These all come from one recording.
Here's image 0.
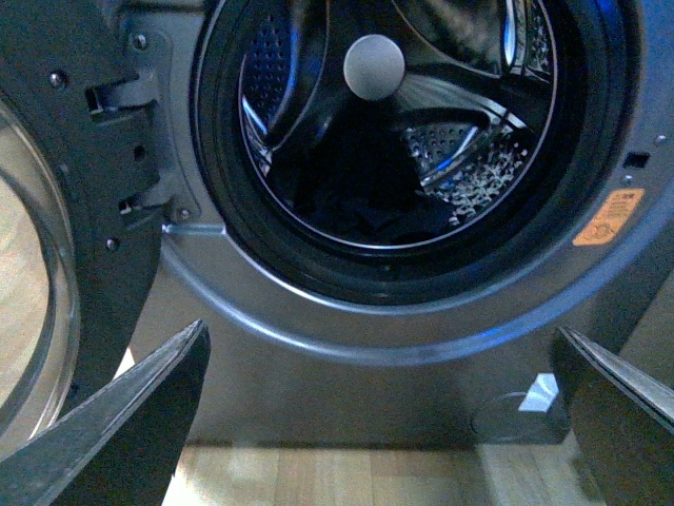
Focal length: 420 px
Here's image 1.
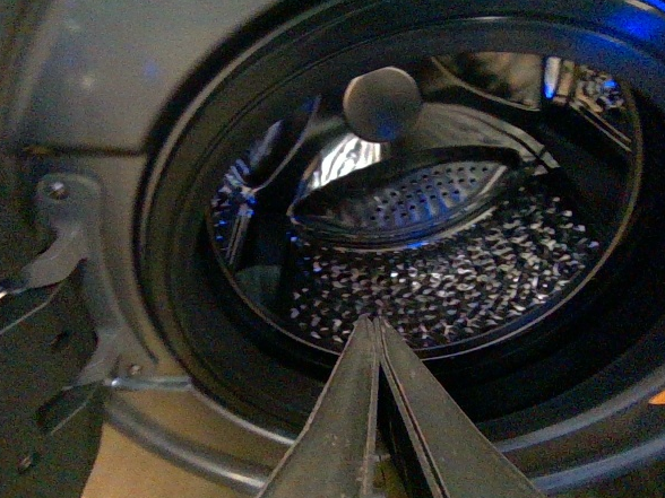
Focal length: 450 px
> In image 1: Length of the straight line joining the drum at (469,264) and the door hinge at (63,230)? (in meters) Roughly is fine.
approximately 0.57 meters
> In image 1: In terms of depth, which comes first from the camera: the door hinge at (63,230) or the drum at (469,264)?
the door hinge
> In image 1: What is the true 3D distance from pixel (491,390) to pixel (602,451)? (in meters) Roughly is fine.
approximately 0.10 meters
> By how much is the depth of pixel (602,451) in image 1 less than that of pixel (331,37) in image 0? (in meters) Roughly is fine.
0.35 meters
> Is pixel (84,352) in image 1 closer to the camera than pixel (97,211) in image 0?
yes
